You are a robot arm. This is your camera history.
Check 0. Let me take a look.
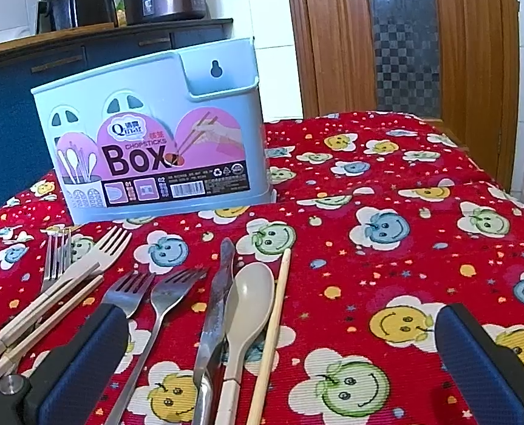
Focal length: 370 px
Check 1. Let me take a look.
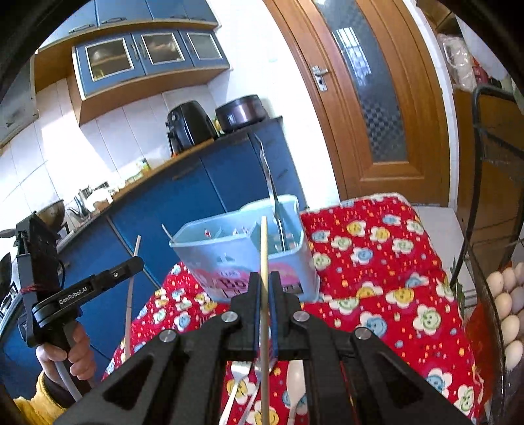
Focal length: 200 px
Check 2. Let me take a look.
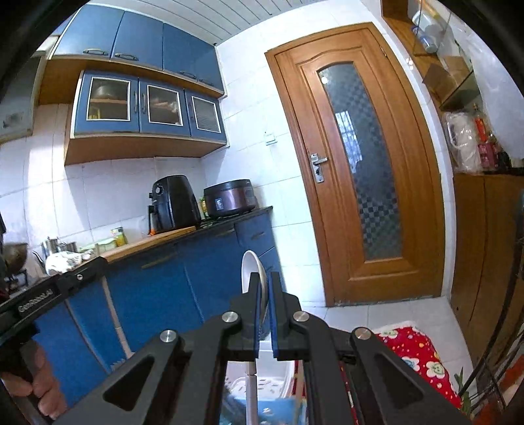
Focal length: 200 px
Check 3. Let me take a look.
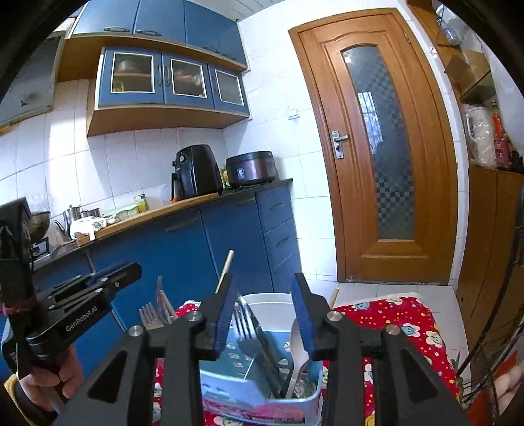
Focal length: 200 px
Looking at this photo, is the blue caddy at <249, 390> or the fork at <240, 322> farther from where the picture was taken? The fork.
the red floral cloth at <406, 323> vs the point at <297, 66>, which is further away The point at <297, 66>.
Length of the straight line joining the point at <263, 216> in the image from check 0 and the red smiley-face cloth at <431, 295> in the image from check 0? Approx. 130 mm.
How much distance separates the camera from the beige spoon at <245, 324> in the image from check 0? Approx. 172 mm.
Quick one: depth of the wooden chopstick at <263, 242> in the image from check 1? Approx. 137 mm.
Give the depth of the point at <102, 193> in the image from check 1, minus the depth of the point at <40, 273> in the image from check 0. 258 mm.
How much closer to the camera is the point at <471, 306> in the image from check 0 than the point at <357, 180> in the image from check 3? 974 mm.
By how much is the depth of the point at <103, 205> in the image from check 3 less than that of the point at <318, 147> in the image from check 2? 312 mm.
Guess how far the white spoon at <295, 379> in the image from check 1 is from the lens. Approx. 172 mm.
